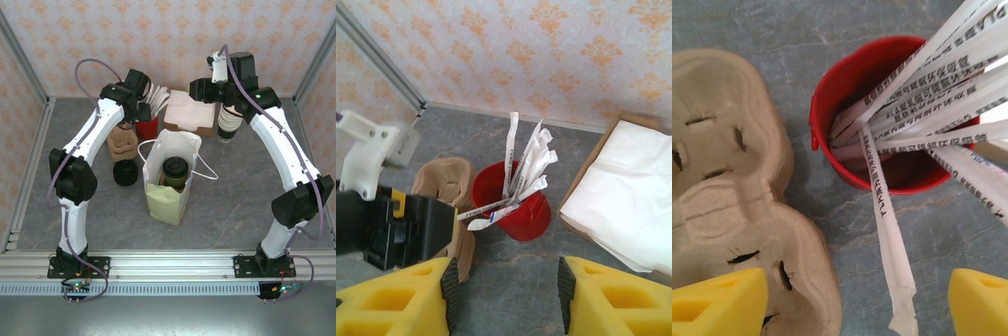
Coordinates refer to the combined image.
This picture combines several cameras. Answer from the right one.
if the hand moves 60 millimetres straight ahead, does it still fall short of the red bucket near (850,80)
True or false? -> True
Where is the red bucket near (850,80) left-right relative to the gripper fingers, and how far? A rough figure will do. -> 5 millimetres to the left
